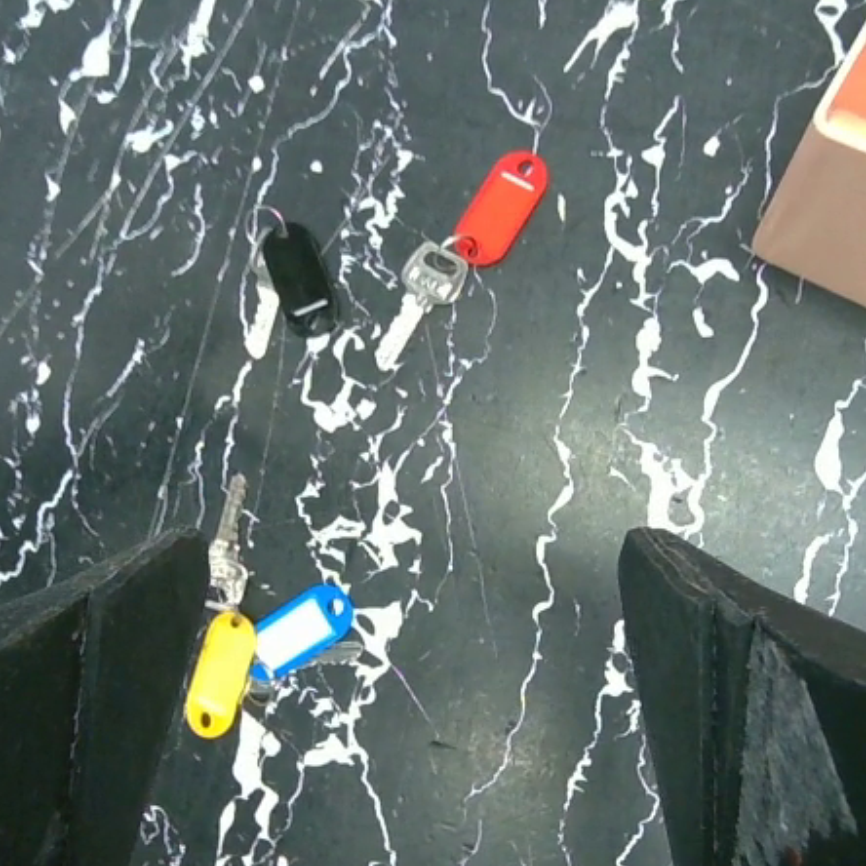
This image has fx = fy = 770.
### Measure longest side of the red key at <498, 203>. Answer in centimetres. A rough figure will do. Number only.
5

### Okay, and how long is the blue key at <303, 629> (centimetres)? A rough figure will do. Number only.
4

### How wide is the red key at <498, 203>, for grasping purposes (centimetres)? A rough figure will do. Number only.
2

### What distance is the yellow key at <221, 675> from the camera at (centimetres)? A rough figure will do. Number only.
29

### Tell me the width of the blue key at <303, 629> in the real world. Answer in centimetres. A rough figure will do. Number only.
2

### How much distance separates the camera from the black key at <297, 281> (centimetres)? A rough figure will do. Number only.
30

